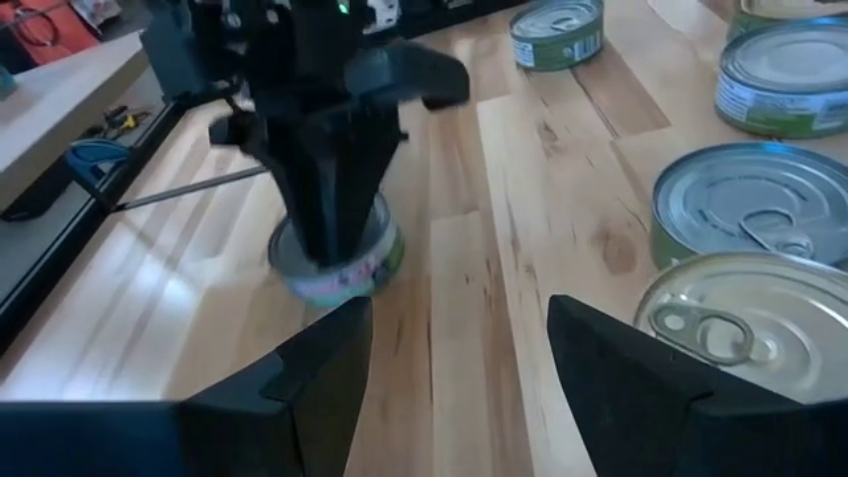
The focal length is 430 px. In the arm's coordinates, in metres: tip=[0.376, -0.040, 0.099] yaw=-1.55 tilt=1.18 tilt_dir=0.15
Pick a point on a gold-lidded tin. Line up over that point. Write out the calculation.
Gold-lidded tin: at (746, 309)
Spot straight below the gripper: (527, 465)
Gap right in the image ≈ 0.094 m
Gap up in the image ≈ 0.033 m
Image right, in the arm's axes = (cos(yaw), sin(yaw)) = (cos(-1.55), sin(-1.55)) = (0.021, -1.000)
Image up, in the arm's axes = (-sin(yaw), cos(yaw)) = (1.000, 0.021)
Move = gap right × image right + gap up × image up = 0.094 × (0.021, -1.000) + 0.033 × (1.000, 0.021) = (0.035, -0.093) m
New position = tip + move = (0.376, -0.040) + (0.035, -0.093) = (0.411, -0.133) m
Distance to move = √(0.035² + (-0.093)²) = 0.099 m
Lined up to begin with (within 0.02 m)? 0.099 ≥ 0.02, so no
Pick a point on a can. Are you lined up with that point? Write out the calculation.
Can: at (558, 28)
Spot straight below the gripper: (527, 465)
Gap right in the image ≈ 0.092 m
Gap up in the image ≈ 0.340 m
Image right, in the arm's axes = (cos(yaw), sin(yaw)) = (cos(-1.55), sin(-1.55)) = (0.021, -1.000)
Image up, in the arm's axes = (-sin(yaw), cos(yaw)) = (1.000, 0.021)
Move = gap right × image right + gap up × image up = 0.092 × (0.021, -1.000) + 0.340 × (1.000, 0.021) = (0.342, -0.085) m
New position = tip + move = (0.376, -0.040) + (0.342, -0.085) = (0.718, -0.125) m
Distance to move = √(0.342² + (-0.085)²) = 0.352 m
Lined up (within 0.02 m)? 0.352 ≥ 0.02, so no
